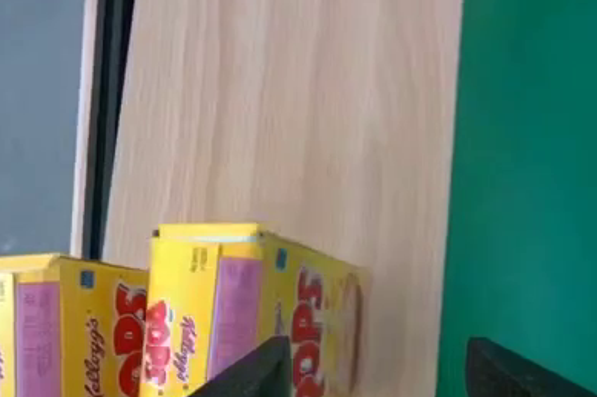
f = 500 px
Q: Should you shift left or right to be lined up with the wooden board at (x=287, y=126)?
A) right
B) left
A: B)
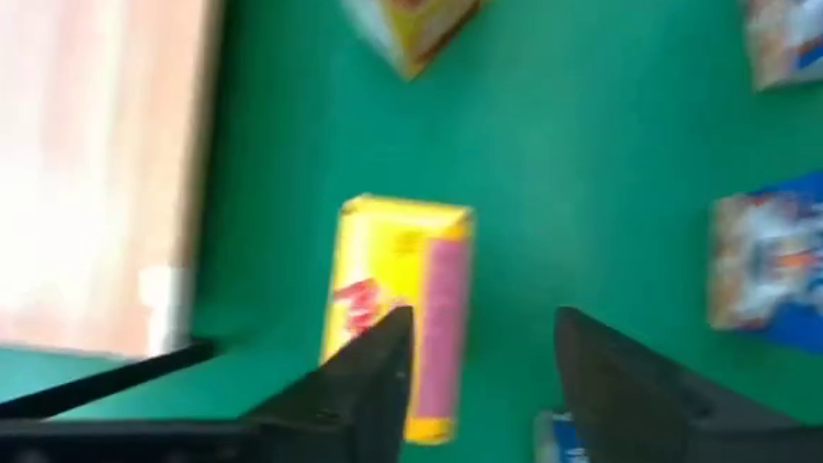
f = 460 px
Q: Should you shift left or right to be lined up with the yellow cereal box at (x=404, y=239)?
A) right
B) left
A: B)
